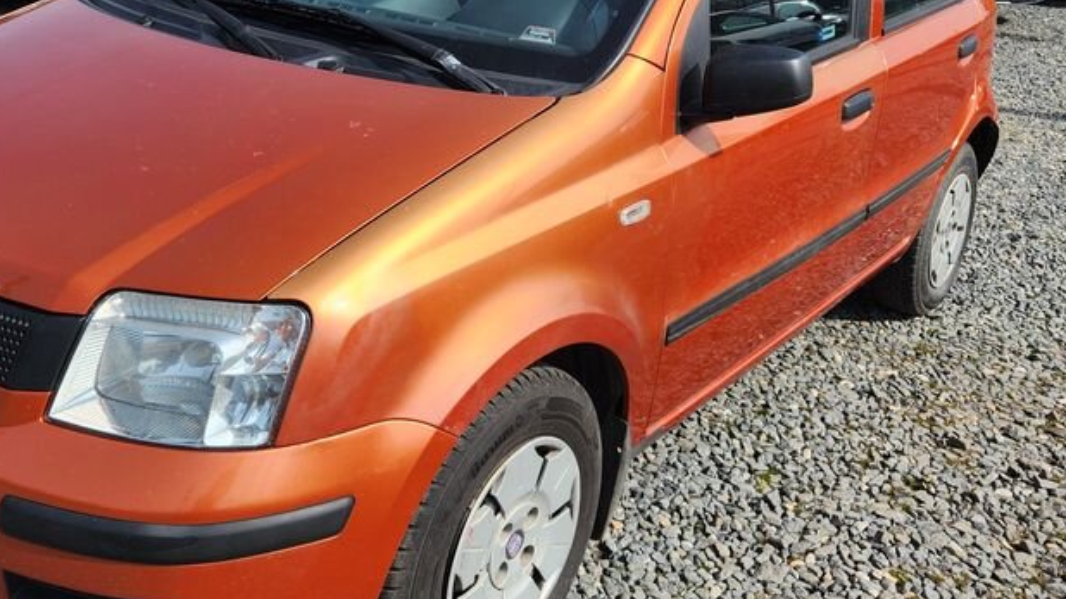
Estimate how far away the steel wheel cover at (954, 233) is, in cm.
357.4
